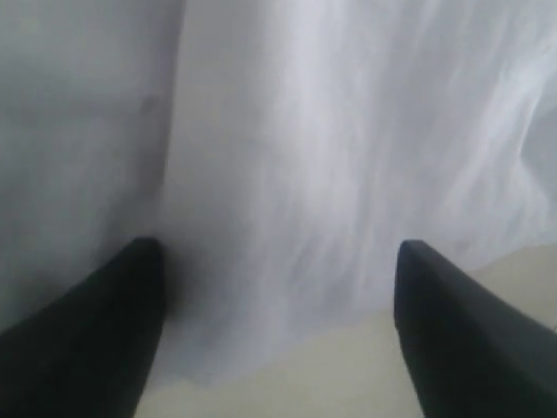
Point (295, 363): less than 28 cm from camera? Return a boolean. true
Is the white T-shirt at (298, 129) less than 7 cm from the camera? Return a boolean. false
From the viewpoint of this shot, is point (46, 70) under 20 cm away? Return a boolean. true
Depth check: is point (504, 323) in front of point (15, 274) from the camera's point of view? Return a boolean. true
